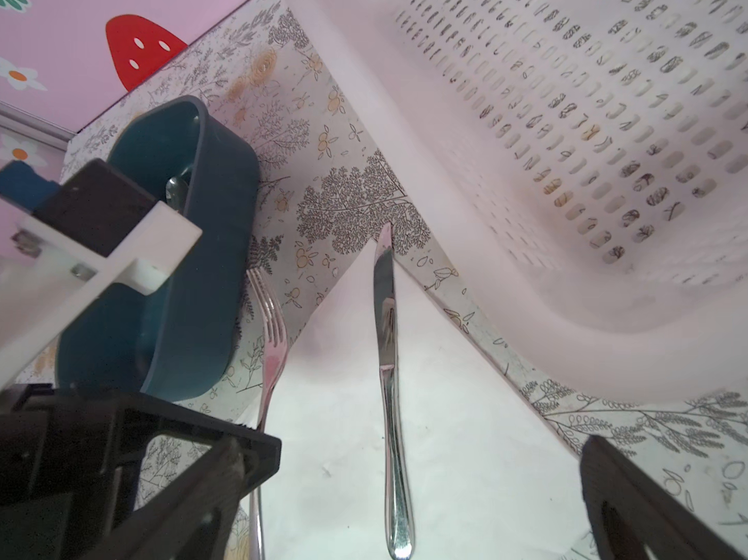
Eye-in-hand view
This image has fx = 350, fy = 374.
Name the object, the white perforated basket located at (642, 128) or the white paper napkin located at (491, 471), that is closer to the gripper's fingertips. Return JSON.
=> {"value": "white paper napkin"}
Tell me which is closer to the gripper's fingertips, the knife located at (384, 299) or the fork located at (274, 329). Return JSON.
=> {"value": "knife"}
